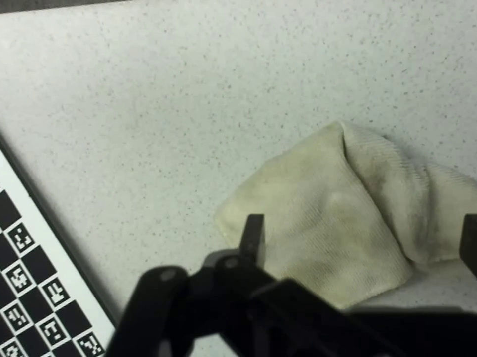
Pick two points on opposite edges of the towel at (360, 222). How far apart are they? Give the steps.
True size ≈ 12.9 cm
Edge pixels: (318, 131), (392, 288)
Size in the image = √((392 − 318)² + (288 − 131)²) = 174 px
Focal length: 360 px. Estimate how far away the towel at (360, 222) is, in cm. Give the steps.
Depth = focal length × true size / size in the image = 360 × 12.9 / 174 = 26.7 cm
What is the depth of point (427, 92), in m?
0.26
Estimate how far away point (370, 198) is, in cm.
25.2
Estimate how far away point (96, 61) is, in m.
0.30
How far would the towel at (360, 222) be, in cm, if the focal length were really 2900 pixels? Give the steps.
Depth = focal length × true size / size in the image = 2900 × 12.9 / 174 = 215.0 cm
